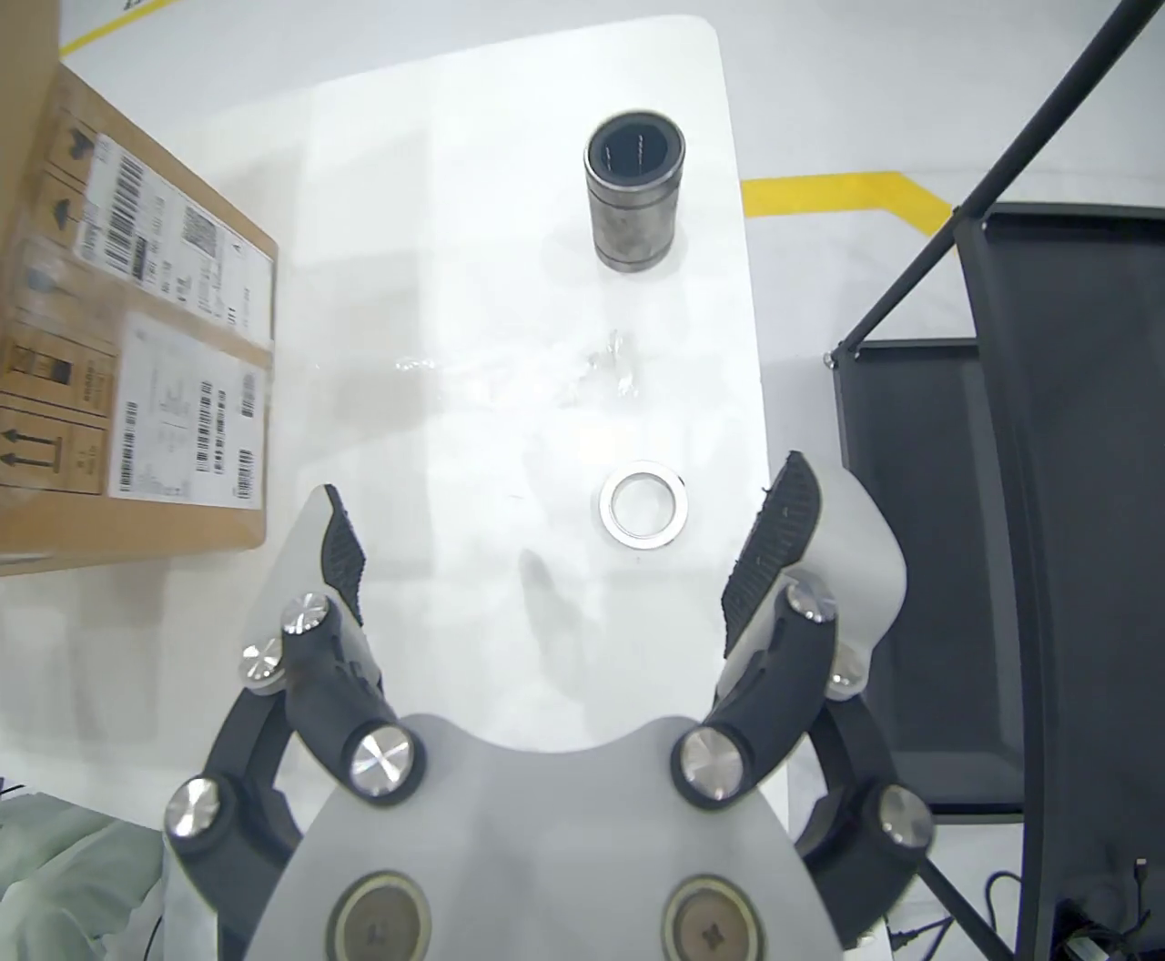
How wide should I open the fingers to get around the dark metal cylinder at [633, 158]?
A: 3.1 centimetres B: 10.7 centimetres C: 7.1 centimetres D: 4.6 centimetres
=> D
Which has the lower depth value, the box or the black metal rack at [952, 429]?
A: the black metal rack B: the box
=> B
